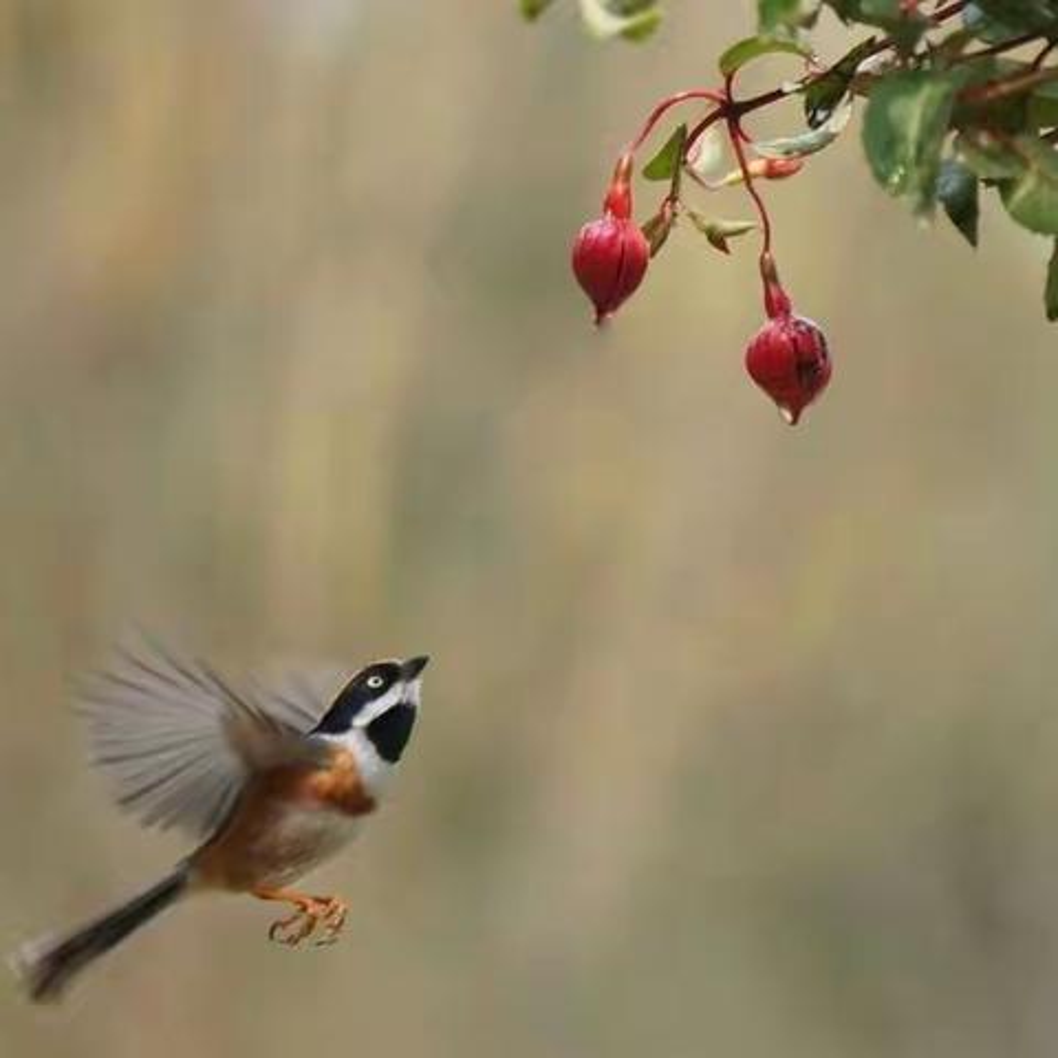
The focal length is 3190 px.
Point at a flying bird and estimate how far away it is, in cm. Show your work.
Position in the image: (234, 785)
Endpoints: (14, 957), (424, 666)
Size in pixels = √((424 − 14)² + (957 − 666)²) = 503 px
True size ≈ 10.2 cm
Depth = focal length × true size ÷ size in pixels = 3190 × 10.2 ÷ 503 = 64.7 cm
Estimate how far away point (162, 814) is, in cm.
64.5
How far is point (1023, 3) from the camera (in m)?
0.552
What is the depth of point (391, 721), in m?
0.634
